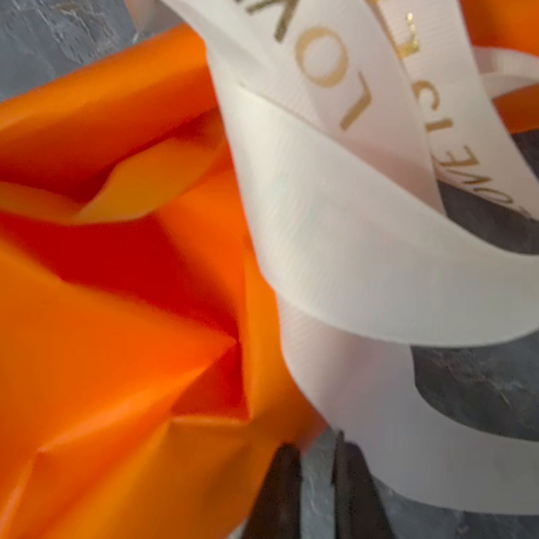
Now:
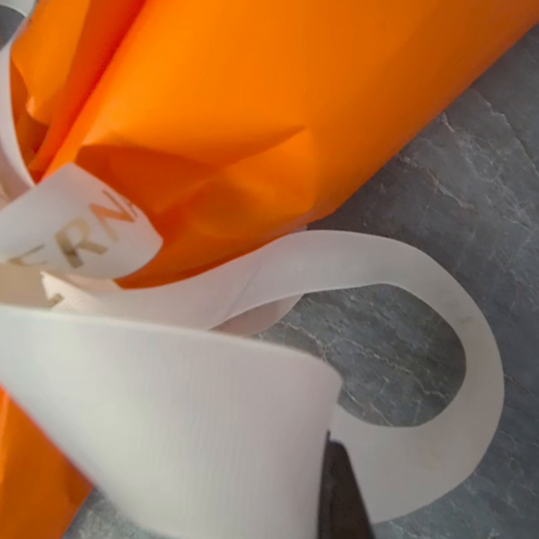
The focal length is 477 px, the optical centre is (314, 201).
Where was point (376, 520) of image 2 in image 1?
out of view
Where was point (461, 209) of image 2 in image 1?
out of view
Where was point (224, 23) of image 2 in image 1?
out of view
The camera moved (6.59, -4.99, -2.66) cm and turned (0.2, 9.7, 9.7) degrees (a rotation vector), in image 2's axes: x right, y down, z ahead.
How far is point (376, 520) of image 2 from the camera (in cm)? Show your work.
Same point in image 1: out of view, so can't triangulate
Depth ≈ 18.4 cm
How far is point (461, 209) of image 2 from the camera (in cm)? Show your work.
Same point in image 1: out of view, so can't triangulate
Depth ≈ 21.0 cm
